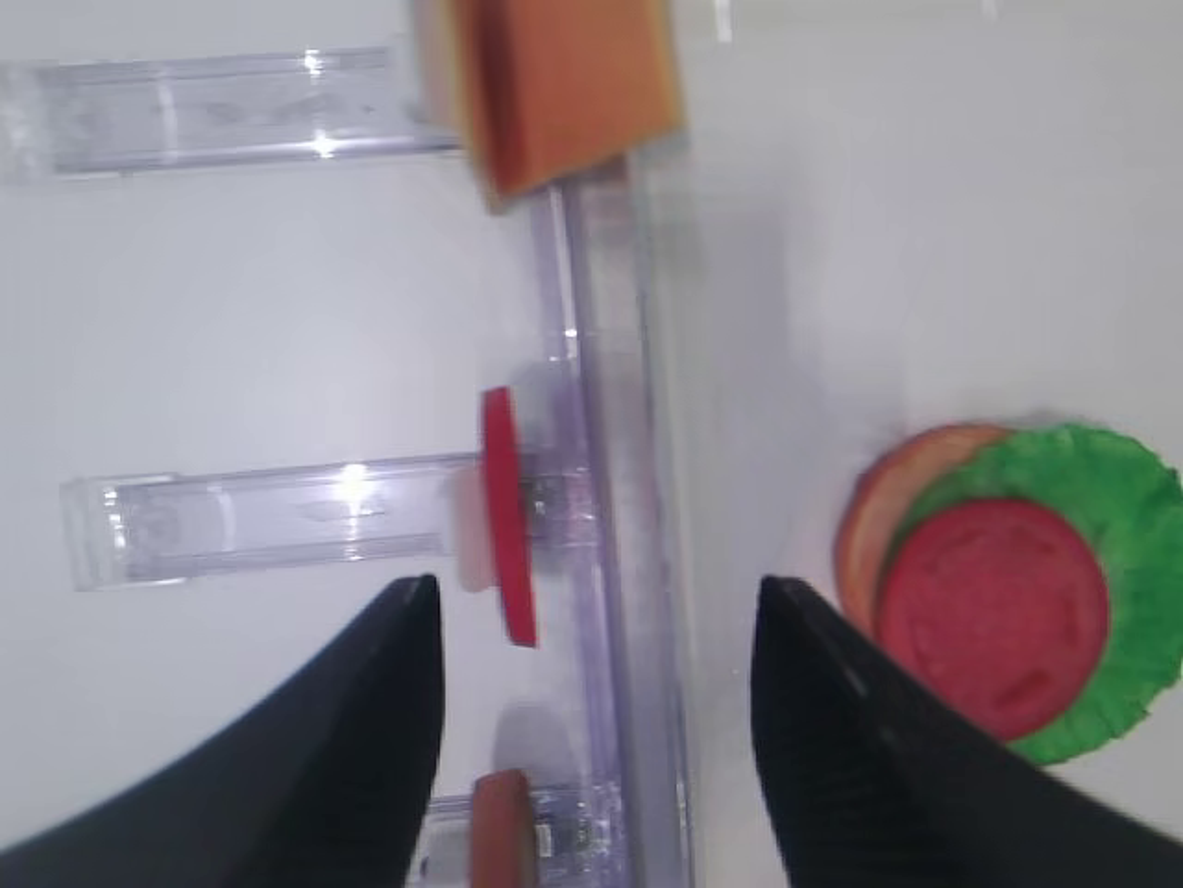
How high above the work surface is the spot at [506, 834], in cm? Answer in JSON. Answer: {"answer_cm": 6.6}
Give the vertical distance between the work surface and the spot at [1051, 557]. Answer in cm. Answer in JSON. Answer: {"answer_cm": 3.4}
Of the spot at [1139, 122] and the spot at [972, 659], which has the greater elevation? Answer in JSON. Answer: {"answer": "spot at [972, 659]"}
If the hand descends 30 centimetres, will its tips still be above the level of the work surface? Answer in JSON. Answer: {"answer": false}
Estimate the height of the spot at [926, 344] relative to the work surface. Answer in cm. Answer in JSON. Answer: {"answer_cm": 0.0}
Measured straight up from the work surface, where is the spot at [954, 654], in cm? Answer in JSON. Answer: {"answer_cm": 3.1}
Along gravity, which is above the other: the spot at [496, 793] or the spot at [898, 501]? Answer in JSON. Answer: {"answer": "spot at [496, 793]"}
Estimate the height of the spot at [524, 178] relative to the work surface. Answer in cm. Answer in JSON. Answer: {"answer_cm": 2.6}
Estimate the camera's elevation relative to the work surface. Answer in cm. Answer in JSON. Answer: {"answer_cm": 32.0}
